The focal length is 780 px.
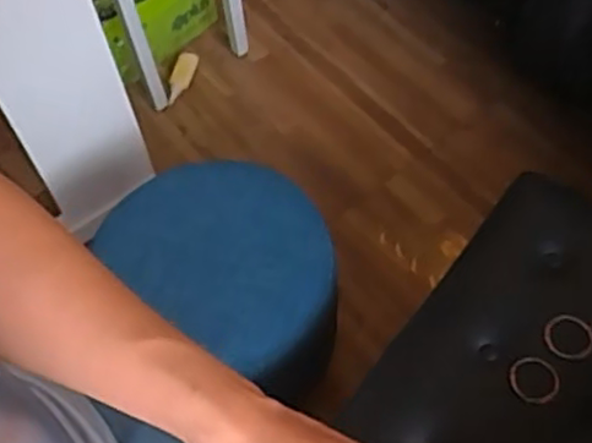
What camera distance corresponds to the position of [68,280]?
41.7 centimetres

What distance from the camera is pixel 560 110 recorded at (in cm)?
174.8

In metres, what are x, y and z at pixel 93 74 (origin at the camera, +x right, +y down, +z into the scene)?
(-0.387, -0.283, 1.523)

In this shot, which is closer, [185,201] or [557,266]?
[557,266]

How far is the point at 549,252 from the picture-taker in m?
1.062

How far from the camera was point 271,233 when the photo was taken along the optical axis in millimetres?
1237

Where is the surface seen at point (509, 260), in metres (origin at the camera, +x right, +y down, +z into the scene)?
(0.293, 0.053, 1.066)

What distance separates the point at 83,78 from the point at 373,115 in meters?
0.774

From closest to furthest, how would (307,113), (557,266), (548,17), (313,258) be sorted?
1. (557,266)
2. (313,258)
3. (548,17)
4. (307,113)

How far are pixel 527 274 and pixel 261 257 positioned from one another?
0.411 m

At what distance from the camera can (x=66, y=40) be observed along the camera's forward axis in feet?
4.842

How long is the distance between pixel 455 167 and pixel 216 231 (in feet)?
2.531

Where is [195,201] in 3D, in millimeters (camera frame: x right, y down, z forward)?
(-166, -33, 1303)

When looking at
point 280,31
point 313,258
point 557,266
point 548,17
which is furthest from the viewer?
point 280,31

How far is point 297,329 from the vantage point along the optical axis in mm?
1245

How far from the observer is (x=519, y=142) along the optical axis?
1797 mm

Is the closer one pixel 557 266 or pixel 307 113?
pixel 557 266

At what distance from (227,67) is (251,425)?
186.7cm

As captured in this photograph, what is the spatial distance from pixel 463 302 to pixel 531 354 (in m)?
0.115

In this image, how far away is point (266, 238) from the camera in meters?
1.239

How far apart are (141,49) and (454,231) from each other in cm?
89.9

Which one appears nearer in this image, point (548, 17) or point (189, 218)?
point (189, 218)

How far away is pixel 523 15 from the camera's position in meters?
1.758
